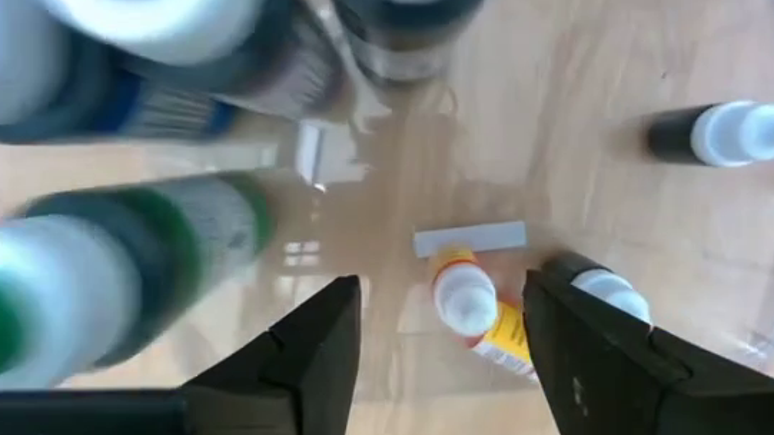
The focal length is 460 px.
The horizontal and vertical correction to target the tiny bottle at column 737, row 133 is 3.1 in right and 1.2 in up.
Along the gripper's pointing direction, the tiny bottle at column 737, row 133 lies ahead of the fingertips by 0.9 in.
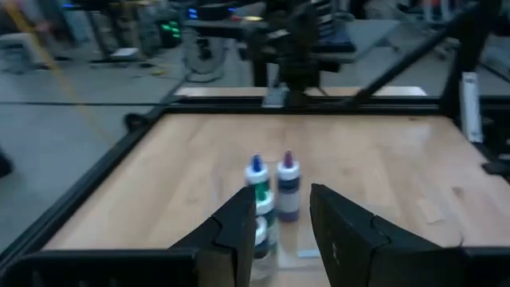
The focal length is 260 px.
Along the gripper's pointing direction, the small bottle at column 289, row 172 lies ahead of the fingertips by 8.1 in.
